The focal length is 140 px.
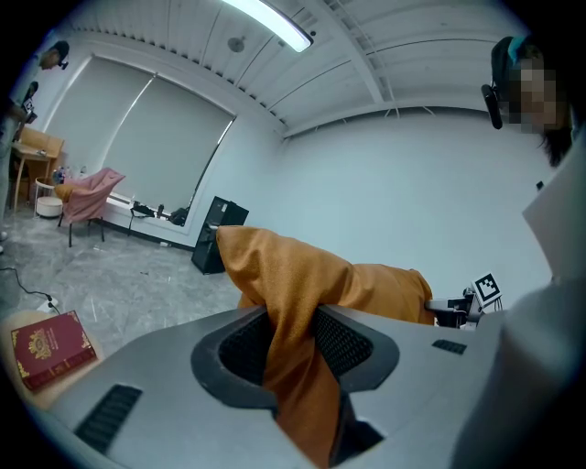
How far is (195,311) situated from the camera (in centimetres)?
101.9

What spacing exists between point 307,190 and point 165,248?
2303mm

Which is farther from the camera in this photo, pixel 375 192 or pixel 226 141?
pixel 226 141

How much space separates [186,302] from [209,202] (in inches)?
63.24

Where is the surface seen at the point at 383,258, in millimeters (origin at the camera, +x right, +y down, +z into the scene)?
(685, 177, 942)

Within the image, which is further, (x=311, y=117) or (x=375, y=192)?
(x=311, y=117)

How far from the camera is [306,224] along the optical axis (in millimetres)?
1582

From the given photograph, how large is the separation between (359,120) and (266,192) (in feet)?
6.05

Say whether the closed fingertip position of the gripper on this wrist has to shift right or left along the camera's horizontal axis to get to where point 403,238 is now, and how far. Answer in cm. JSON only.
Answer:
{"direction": "right", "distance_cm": 80.9}

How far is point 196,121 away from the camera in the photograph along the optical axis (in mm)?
1629

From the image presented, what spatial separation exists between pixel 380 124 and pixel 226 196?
2457 mm

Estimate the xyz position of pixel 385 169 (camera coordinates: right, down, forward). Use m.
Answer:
(0.851, -0.611, 1.080)

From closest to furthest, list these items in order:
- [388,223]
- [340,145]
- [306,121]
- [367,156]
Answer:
[388,223]
[367,156]
[340,145]
[306,121]

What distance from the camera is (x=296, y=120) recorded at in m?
2.09

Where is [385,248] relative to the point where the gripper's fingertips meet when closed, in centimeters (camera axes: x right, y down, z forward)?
(70.2, 4.8, 83.6)

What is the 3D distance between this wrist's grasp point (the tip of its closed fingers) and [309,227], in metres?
1.45

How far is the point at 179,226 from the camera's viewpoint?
6.120 ft

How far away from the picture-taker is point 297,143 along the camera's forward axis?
2.23 metres

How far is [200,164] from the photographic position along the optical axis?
1918 mm

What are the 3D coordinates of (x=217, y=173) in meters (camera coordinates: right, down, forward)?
(-1.252, -1.026, 2.012)

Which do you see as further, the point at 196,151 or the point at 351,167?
the point at 196,151

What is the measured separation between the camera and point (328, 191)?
4.883ft

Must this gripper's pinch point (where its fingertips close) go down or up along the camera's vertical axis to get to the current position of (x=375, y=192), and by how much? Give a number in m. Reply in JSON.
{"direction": "up", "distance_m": 0.438}

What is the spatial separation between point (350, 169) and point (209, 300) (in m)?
2.06

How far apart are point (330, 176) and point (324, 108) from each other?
1174 mm

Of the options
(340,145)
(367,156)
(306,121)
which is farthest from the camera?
(306,121)

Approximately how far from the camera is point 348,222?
4.040 ft
